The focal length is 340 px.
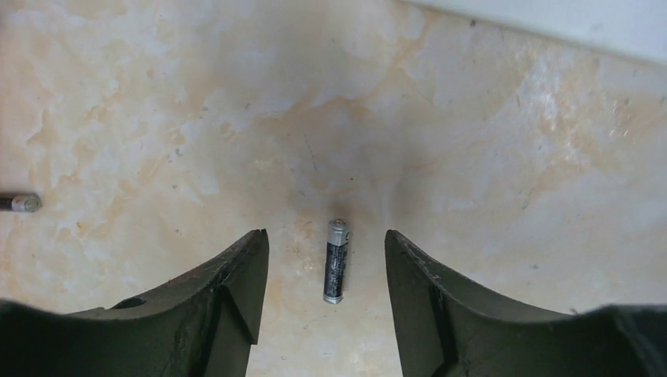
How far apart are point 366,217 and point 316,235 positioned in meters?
0.027

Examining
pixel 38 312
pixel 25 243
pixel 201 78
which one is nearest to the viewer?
pixel 38 312

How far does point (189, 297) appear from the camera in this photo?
0.253ft

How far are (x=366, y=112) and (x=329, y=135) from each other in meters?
0.019

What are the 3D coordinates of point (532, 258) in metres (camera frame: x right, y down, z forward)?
(0.087, 0.030, 0.147)

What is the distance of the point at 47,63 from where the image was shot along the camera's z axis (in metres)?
0.174

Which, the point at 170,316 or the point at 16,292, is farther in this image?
the point at 16,292

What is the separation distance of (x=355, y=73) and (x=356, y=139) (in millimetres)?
27

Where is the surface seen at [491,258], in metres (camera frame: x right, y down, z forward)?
(0.070, 0.030, 0.151)

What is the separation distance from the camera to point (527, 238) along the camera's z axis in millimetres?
145

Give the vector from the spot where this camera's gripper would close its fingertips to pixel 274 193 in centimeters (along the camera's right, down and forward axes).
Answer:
(-2.5, -1.9, 1.7)

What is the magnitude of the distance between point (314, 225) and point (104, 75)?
0.423 feet

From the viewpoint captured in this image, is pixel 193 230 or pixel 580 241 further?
pixel 193 230

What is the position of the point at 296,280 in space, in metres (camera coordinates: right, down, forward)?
(-0.020, 0.047, 0.179)

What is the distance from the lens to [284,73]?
0.147 metres

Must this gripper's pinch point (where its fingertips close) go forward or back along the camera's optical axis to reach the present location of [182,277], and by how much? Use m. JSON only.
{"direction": "back", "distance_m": 0.056}

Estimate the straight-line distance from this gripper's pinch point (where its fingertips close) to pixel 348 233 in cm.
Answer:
1.8

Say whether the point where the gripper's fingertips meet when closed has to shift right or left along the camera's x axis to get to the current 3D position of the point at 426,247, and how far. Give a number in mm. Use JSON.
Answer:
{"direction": "right", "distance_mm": 47}

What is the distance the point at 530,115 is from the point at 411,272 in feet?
0.266

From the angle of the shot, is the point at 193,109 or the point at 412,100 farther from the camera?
the point at 193,109

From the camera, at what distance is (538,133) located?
13.1cm

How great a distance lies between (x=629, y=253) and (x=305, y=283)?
14.3 centimetres

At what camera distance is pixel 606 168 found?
0.426 feet

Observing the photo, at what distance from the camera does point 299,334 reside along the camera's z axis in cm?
19.0

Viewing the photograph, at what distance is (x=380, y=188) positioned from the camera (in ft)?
0.502

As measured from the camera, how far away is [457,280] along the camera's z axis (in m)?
0.091

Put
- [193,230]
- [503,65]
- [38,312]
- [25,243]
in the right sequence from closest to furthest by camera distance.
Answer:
[38,312], [503,65], [193,230], [25,243]
